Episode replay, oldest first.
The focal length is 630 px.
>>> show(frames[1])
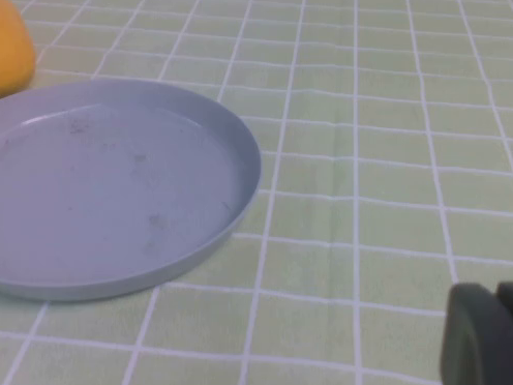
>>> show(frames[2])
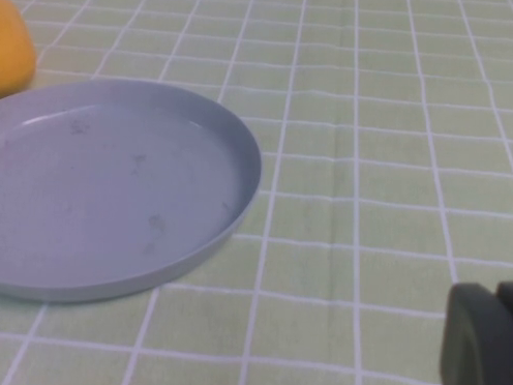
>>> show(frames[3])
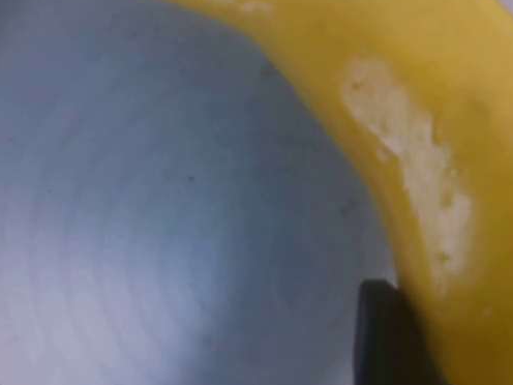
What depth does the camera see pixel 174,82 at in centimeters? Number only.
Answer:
12.3
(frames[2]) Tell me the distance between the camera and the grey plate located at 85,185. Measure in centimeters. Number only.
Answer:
35.9
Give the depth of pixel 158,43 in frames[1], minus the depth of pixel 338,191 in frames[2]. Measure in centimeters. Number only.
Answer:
13.3
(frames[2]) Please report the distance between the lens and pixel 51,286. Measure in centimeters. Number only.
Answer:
28.2
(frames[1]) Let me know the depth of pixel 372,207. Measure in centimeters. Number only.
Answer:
35.9
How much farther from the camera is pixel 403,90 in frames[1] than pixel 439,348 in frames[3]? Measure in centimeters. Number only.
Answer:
35.7
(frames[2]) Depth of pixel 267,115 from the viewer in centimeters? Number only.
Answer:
42.9
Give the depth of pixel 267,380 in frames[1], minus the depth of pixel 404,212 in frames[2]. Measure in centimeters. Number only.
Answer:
-9.0
